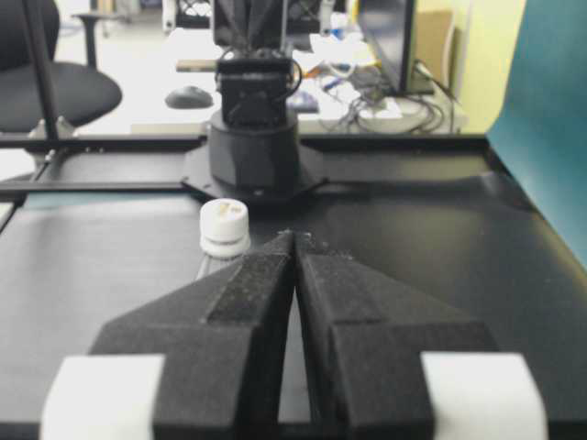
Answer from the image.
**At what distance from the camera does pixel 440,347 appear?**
about 0.081 m

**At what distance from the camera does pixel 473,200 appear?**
about 0.827 m

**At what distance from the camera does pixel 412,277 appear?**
about 0.664 m

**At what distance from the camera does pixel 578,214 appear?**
about 0.692 m

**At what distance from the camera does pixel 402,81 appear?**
about 1.140 m

